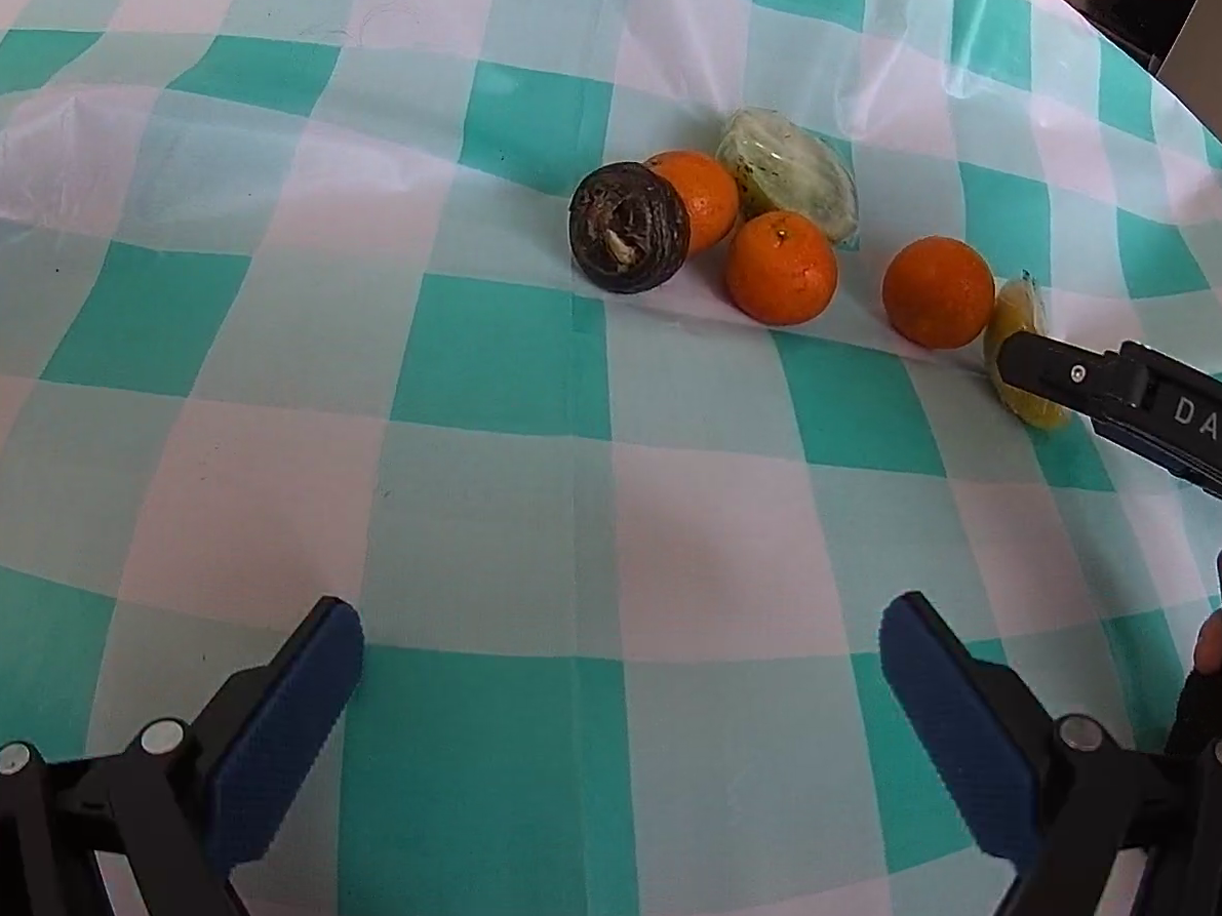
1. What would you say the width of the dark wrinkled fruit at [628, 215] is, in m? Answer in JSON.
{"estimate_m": 0.04}
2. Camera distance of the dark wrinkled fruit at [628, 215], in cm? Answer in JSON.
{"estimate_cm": 18}
